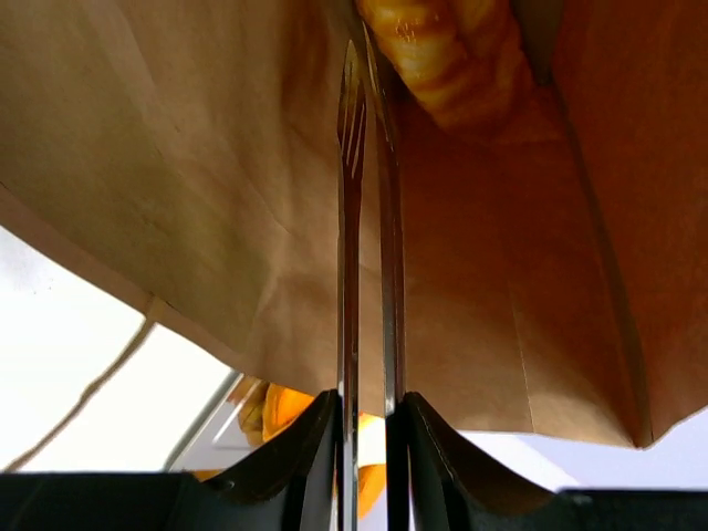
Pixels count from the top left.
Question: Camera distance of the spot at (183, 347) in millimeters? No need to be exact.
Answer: Its depth is about 328 mm.

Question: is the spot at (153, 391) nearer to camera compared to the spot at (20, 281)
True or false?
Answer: False

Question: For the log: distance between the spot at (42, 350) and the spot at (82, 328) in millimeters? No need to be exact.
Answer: It comes to 22 mm.

